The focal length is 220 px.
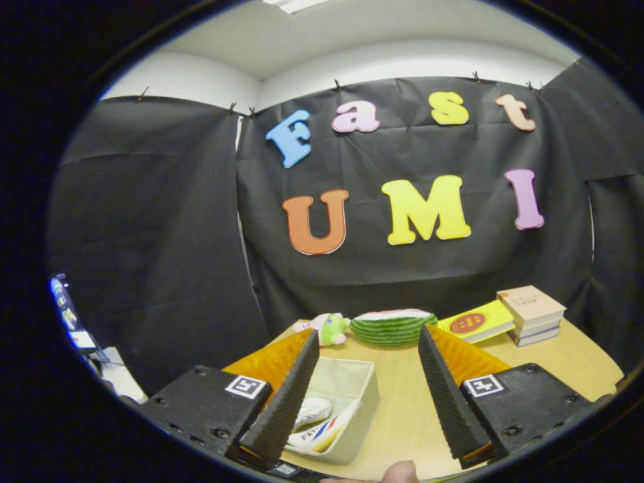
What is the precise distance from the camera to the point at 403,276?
0.827m

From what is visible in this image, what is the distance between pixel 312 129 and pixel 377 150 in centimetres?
35.6

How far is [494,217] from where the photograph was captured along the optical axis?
2.158ft

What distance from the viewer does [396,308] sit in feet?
2.770

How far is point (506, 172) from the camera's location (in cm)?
60.1

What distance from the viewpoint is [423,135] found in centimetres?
74.2

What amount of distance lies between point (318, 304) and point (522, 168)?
117.5cm

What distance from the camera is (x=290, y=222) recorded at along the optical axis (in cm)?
99.6

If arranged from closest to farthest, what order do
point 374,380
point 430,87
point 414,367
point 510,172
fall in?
point 374,380 → point 414,367 → point 510,172 → point 430,87

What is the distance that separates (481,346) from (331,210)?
33.14 inches

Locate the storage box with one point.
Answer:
(357, 389)

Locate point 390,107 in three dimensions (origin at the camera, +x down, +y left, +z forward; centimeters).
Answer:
(-71.6, -27.3, 77.6)

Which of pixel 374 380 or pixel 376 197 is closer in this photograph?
pixel 374 380

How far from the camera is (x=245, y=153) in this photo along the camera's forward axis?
1034 millimetres

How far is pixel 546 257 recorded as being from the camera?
0.552m

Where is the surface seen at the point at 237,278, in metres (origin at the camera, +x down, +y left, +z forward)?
(0.199, 0.423, 0.997)

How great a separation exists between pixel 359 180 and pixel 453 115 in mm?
569

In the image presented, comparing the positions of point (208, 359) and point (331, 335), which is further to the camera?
point (208, 359)

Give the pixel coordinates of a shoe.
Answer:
[316,429]
